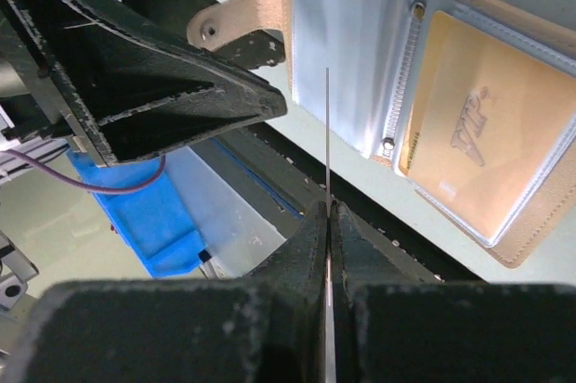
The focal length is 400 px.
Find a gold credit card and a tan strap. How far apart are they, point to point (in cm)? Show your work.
Gold credit card: at (496, 104), depth ≈ 14.6 cm
Tan strap: at (247, 14), depth ≈ 21.0 cm
Offset across the image ≈ 11.9 cm
Depth offset = 21.0 - 14.6 = 6.4 cm
Distance = √(offset across the image² + depth offset²) = √(11.9² + 6.4²) = 13.5 cm
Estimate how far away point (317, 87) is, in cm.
22.1
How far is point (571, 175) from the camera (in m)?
0.138
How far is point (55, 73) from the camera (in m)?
0.154
